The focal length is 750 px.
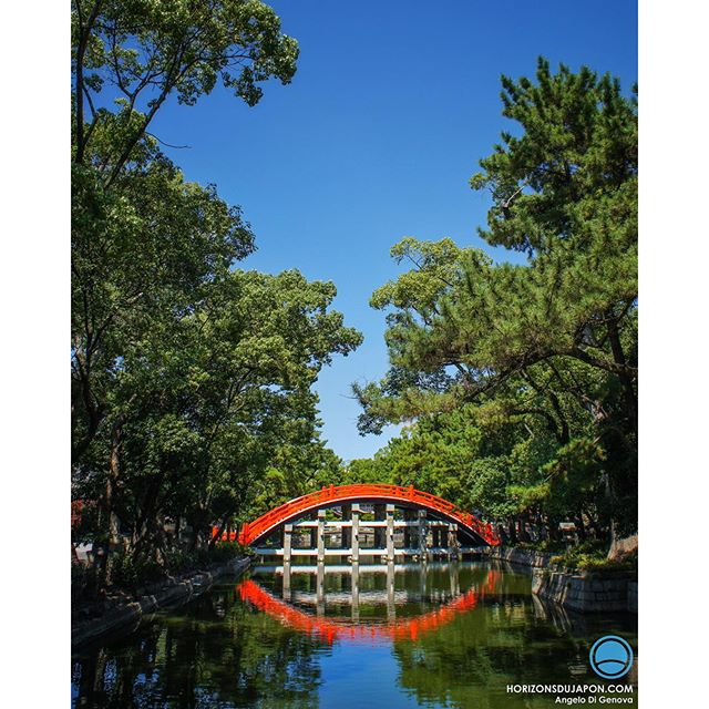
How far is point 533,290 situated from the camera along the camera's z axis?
11.1m

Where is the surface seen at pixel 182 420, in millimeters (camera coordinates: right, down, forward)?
(-4092, 1566, 17766)

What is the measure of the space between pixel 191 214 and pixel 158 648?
7580 millimetres

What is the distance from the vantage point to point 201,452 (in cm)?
1886

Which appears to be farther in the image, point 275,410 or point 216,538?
point 216,538

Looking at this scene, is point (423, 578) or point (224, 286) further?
point (423, 578)

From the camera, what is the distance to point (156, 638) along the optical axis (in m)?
13.9

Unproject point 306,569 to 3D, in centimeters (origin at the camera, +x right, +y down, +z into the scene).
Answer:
(-221, 990, 3438)

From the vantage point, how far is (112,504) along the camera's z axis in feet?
55.0

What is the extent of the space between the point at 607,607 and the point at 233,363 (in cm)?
1080

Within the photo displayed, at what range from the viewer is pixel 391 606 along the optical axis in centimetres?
1998

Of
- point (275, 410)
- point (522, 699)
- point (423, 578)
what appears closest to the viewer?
point (522, 699)

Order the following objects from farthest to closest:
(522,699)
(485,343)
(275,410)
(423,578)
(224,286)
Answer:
1. (423,578)
2. (275,410)
3. (224,286)
4. (485,343)
5. (522,699)

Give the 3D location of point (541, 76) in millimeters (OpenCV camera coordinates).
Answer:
(3465, -5151, 13883)

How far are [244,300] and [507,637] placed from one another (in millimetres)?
11168

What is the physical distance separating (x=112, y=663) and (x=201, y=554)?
16161 mm

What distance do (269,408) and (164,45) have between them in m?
14.4

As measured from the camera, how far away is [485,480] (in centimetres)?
3155

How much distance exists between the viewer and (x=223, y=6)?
1022cm

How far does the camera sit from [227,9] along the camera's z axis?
10211 mm

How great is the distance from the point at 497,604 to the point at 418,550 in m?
20.2

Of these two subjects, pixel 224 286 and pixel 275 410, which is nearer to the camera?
pixel 224 286

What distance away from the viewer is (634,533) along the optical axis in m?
17.5
